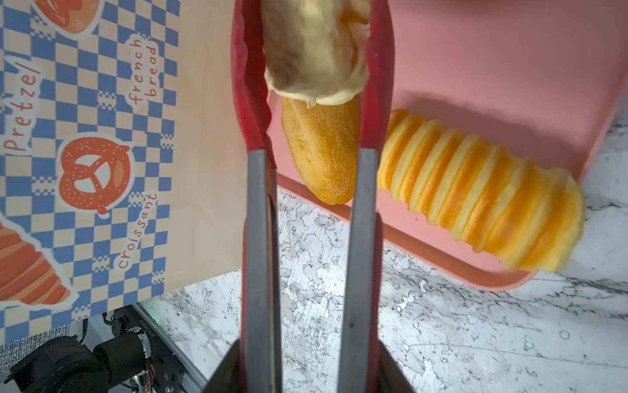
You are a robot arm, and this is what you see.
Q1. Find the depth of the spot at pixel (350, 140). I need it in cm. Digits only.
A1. 24.2

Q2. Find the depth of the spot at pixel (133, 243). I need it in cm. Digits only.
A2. 24.6

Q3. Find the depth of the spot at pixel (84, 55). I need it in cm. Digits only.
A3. 19.9

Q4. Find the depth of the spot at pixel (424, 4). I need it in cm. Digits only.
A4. 23.6

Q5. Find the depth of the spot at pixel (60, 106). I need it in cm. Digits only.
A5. 19.2

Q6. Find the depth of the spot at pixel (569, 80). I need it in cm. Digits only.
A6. 19.2

